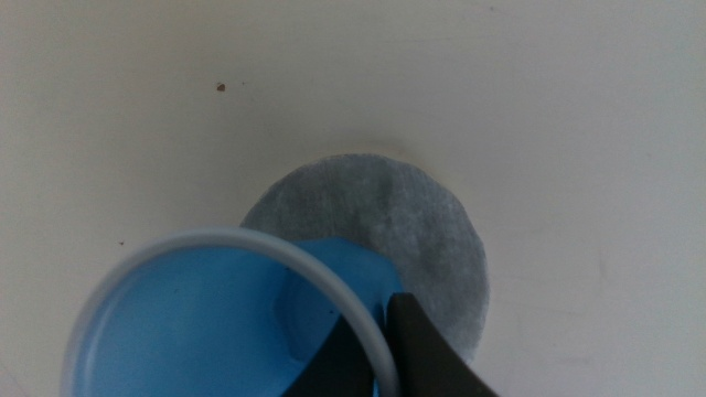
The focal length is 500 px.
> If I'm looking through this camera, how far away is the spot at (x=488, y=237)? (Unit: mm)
177 millimeters
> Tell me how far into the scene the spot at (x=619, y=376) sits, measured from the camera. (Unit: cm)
16.9 centimeters
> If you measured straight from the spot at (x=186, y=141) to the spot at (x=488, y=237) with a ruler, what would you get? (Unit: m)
0.120 meters
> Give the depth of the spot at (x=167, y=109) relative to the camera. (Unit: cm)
19.6 centimeters
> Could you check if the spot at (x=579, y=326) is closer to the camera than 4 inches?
No
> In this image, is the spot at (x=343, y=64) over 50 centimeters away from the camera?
No
